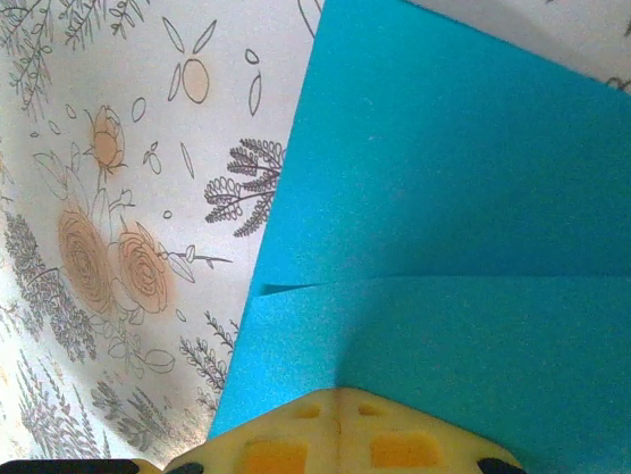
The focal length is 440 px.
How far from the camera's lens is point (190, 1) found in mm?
92

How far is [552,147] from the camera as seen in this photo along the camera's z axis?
0.180ft

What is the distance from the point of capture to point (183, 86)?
0.100 m

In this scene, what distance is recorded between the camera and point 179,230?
11.7 cm

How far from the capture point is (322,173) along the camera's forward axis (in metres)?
0.080

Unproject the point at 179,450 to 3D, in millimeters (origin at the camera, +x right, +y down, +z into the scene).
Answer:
(-47, 74, 154)

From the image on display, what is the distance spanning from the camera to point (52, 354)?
221 mm

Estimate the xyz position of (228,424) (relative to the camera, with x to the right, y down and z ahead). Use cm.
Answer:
(-2.3, 5.0, 11.7)

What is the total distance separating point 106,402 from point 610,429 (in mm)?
190

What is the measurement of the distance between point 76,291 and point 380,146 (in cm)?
15.3

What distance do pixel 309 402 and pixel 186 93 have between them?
0.233 ft

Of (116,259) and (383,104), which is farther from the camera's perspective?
(116,259)

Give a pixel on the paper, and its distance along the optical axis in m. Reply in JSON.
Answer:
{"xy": [479, 252], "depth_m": 0.065}

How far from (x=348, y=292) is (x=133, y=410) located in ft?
0.429

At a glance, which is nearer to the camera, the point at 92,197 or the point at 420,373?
the point at 420,373

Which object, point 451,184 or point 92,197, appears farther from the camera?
point 92,197

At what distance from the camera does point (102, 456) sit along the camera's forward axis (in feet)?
0.703

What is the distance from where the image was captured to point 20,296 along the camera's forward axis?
229mm
